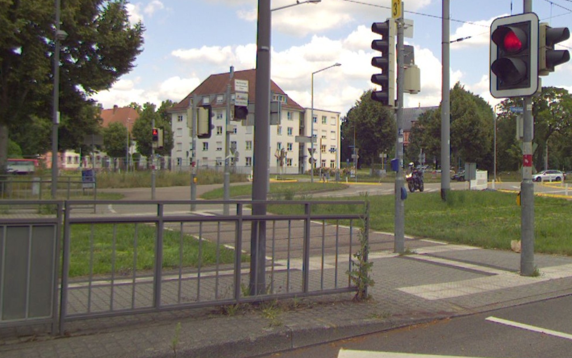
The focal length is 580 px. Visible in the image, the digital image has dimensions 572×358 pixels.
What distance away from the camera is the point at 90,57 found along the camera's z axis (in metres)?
28.9

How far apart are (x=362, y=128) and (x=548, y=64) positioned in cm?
7045

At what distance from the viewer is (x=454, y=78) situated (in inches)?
2891

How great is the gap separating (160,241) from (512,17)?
6.45m

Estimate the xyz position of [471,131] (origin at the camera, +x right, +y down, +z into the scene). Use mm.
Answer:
(23567, -5778, 71247)

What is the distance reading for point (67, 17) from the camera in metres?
24.5

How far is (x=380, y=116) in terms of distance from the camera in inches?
3047

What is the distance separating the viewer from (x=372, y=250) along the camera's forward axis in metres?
9.06

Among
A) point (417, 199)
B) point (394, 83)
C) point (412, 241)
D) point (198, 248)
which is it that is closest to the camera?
point (198, 248)

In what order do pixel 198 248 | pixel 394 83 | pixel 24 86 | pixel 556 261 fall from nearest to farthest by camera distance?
pixel 556 261
pixel 198 248
pixel 394 83
pixel 24 86

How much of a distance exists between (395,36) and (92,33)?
2045 cm

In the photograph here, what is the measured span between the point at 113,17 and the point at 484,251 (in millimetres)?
22843

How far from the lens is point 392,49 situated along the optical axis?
924cm

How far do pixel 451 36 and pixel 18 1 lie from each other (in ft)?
53.7

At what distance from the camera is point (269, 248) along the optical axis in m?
9.48

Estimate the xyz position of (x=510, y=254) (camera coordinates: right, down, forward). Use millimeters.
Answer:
(3405, 1099, 8508)

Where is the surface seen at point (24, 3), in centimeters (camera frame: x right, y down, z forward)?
(-991, -641, 2242)

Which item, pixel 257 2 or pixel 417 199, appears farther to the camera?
pixel 417 199

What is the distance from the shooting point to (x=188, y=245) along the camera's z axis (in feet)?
30.7

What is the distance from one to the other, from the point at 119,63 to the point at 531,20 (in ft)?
77.7

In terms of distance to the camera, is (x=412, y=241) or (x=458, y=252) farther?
(x=412, y=241)

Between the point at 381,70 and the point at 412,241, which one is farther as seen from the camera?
the point at 412,241

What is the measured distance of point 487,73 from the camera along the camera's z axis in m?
7.15
